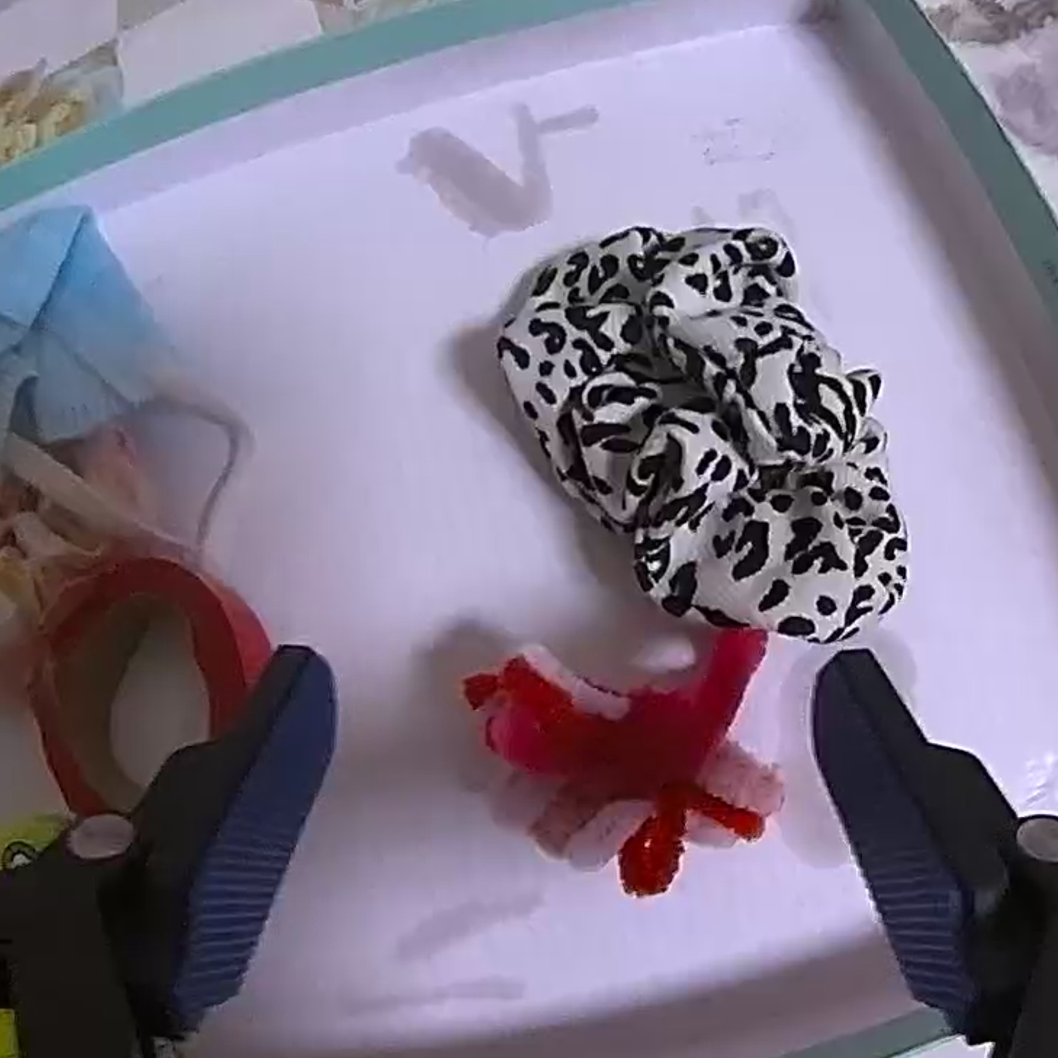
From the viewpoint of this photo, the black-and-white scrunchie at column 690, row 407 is 0.15 metres away.
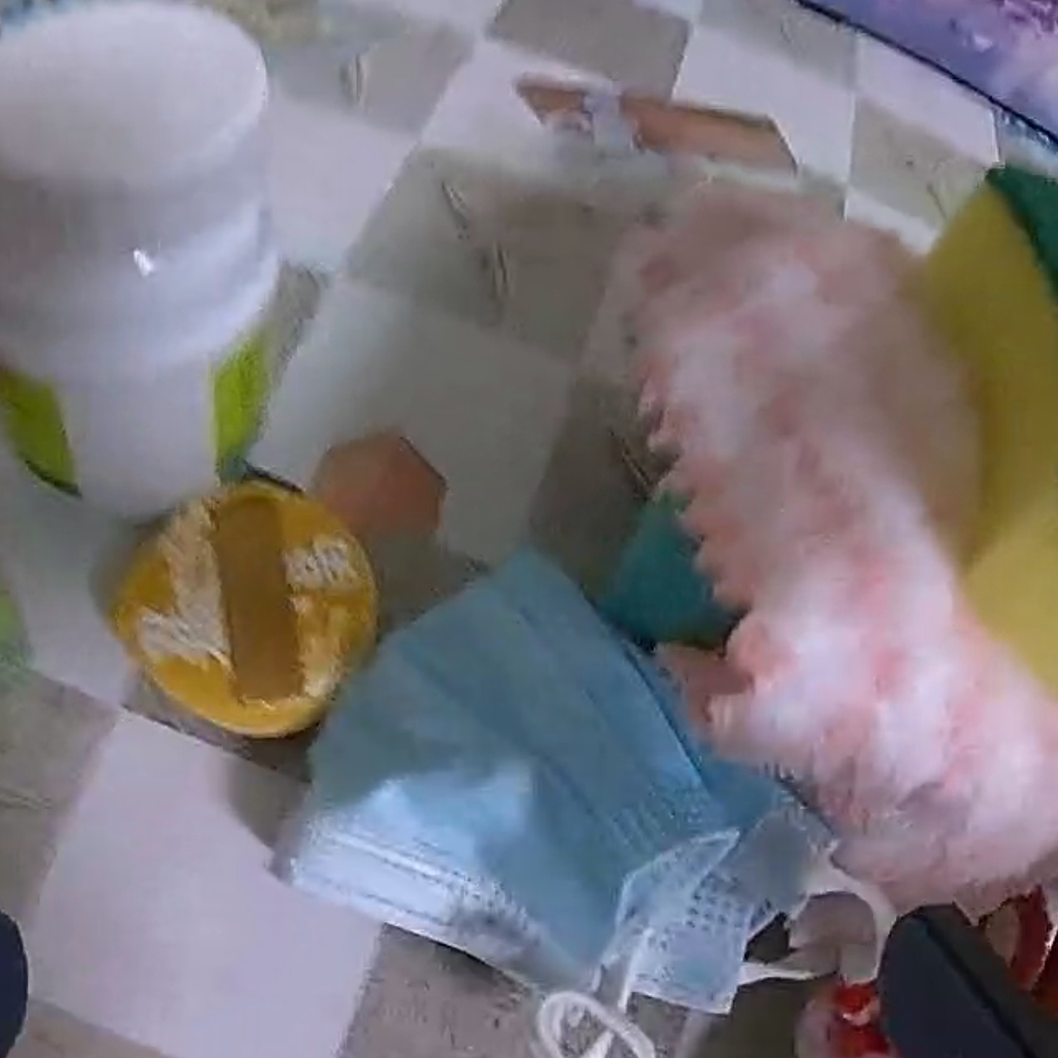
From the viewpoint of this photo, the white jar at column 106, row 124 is 0.13 metres away.
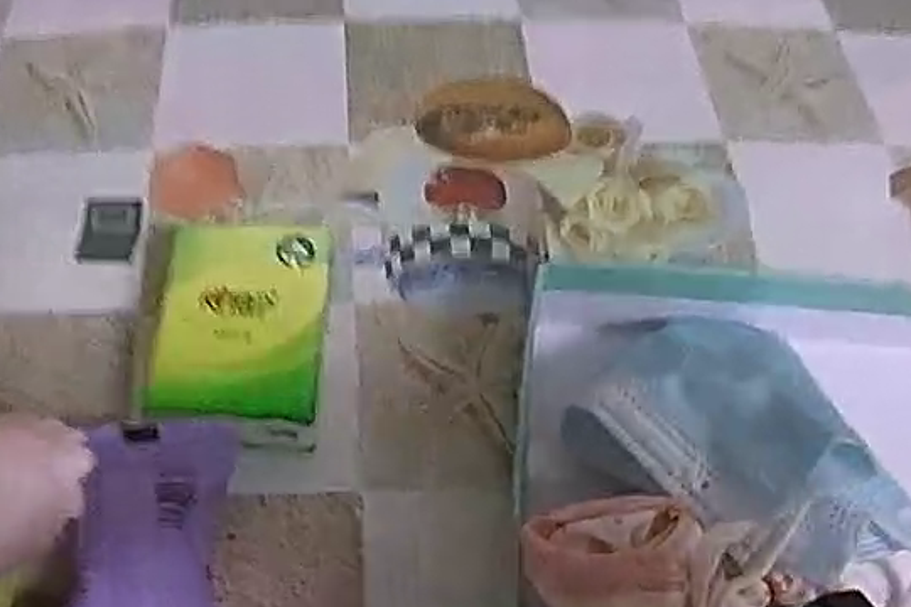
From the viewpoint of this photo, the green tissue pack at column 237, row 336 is 0.29 metres away.
